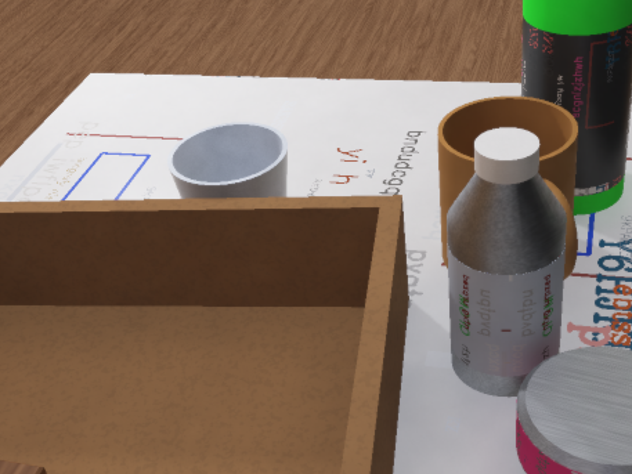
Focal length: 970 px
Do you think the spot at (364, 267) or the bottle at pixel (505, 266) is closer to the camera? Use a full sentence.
Looking at the spot at (364, 267) and the bottle at pixel (505, 266), what sits nearer the lens is the bottle at pixel (505, 266).
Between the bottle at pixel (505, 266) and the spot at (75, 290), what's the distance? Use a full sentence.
As the crow flies, the bottle at pixel (505, 266) to the spot at (75, 290) is 28.0 centimetres.
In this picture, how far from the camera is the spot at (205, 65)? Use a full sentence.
The distance from the camera to the spot at (205, 65) is 252.4 centimetres.
